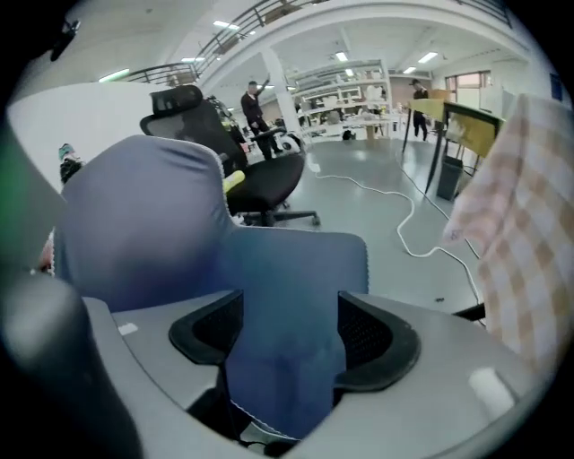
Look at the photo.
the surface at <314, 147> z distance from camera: 2.80 m
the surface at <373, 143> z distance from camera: 2.17 m
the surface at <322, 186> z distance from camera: 1.37 m
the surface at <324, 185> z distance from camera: 1.38 m
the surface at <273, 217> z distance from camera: 0.93 m
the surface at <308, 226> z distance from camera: 0.98 m
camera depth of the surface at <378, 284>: 0.55 m
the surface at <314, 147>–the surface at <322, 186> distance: 2.02 m
